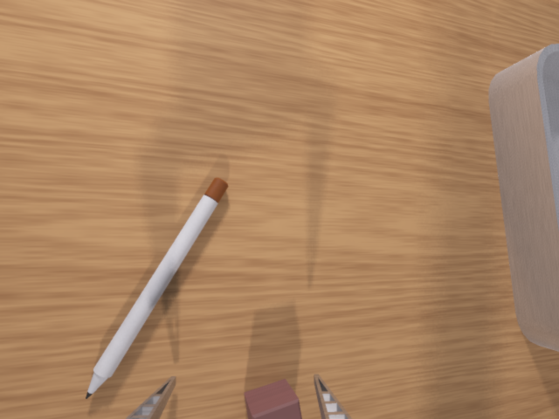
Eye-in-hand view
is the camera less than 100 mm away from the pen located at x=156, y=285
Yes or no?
no
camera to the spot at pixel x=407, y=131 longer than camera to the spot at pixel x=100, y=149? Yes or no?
yes
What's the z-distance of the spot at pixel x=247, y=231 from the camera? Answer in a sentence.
Its depth is about 191 mm.
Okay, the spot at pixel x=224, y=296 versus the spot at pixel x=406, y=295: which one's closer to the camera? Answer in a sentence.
The spot at pixel x=224, y=296 is nearer.
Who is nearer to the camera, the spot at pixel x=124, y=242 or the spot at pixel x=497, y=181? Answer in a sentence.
It's the spot at pixel x=124, y=242.
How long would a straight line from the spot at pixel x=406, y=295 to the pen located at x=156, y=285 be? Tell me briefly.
Estimated: 174 mm.
